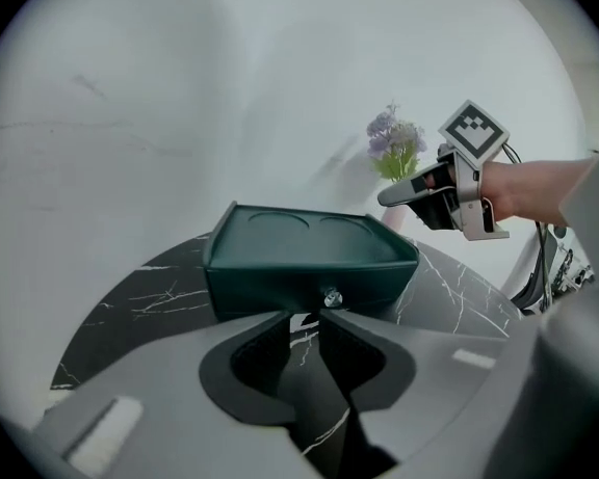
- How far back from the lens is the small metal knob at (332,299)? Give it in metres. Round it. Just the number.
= 0.15
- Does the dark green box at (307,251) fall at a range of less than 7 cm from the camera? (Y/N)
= N
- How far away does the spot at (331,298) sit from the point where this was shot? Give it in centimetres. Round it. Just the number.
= 15
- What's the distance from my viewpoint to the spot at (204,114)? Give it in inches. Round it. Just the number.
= 9
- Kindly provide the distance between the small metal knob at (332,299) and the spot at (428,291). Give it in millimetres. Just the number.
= 214
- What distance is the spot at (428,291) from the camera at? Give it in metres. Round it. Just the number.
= 0.22
